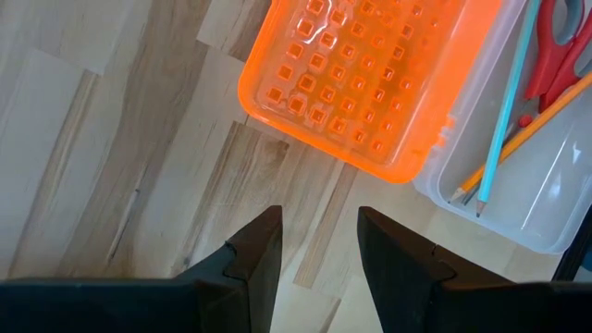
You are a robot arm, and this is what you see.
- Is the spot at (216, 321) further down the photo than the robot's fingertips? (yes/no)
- Yes
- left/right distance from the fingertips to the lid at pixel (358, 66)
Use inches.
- Right: 1.3 inches
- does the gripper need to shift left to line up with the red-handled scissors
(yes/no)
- No
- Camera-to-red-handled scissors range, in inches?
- 9.2 inches
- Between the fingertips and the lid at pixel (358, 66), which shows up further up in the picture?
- The lid at pixel (358, 66)
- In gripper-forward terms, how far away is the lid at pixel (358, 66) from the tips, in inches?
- 5.3 inches
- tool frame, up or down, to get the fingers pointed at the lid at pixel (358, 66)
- Up
